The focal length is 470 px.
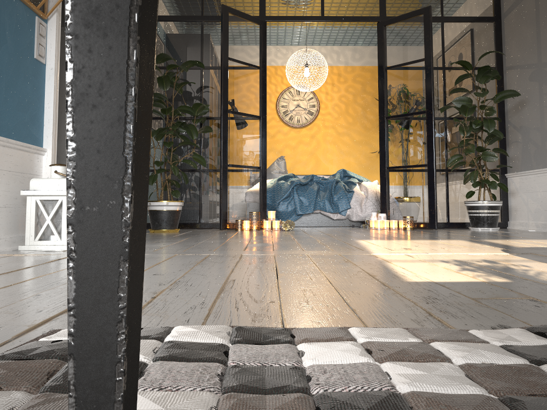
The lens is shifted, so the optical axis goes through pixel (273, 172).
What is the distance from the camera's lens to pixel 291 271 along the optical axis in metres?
1.67

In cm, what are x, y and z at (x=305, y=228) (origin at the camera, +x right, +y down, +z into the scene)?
(35, 61, 518)

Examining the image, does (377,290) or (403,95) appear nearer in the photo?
(377,290)

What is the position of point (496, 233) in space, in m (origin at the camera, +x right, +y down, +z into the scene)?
(1.99, 0.54, 4.22)

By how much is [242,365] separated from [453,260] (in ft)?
5.35

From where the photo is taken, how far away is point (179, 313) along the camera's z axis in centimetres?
101

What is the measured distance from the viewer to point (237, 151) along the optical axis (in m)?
4.90

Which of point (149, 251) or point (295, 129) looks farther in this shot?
point (295, 129)

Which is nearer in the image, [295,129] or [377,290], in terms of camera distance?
[377,290]

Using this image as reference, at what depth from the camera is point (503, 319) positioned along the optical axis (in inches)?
37.6

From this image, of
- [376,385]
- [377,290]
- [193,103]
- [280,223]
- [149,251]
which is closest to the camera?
[376,385]

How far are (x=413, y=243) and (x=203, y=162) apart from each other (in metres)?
2.38

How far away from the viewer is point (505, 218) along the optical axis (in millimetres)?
5169

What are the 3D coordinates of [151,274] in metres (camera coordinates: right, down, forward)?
(-0.42, 0.35, 1.62)

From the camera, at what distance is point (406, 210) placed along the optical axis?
16.3 feet

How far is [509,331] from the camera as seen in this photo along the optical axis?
2.58 feet

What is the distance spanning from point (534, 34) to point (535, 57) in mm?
233

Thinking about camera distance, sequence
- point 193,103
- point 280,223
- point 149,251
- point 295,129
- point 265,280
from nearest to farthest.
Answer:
1. point 265,280
2. point 149,251
3. point 280,223
4. point 193,103
5. point 295,129

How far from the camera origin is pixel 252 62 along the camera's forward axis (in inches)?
202

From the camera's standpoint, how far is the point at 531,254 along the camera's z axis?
227 centimetres

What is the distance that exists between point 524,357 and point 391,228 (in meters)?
4.32

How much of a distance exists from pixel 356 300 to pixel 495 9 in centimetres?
525

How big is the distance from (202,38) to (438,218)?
328cm
